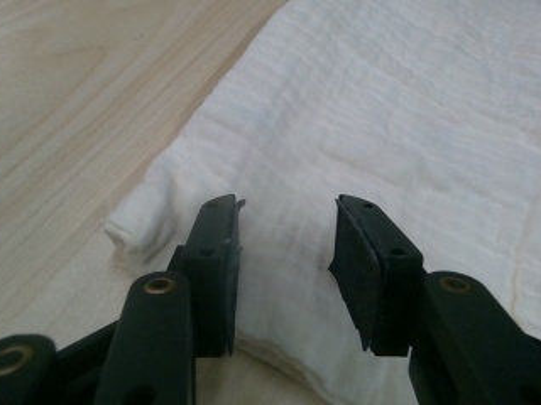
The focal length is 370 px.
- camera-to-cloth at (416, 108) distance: 162mm
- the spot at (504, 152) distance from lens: 159mm
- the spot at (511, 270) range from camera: 119mm
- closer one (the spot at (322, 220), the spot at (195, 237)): The spot at (195, 237)
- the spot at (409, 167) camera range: 134mm
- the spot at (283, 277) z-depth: 94mm
